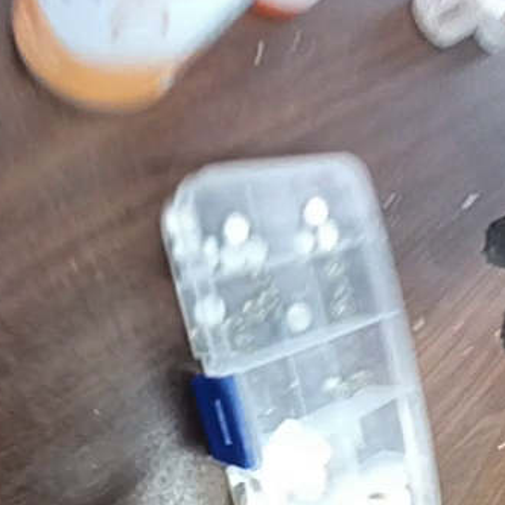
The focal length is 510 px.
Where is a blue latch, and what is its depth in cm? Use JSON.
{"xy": [221, 411], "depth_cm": 12.8}
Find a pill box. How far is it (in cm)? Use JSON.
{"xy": [309, 393], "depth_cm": 15.2}
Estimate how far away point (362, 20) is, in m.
0.21
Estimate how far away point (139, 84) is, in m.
0.13
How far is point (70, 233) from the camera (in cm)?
13.4
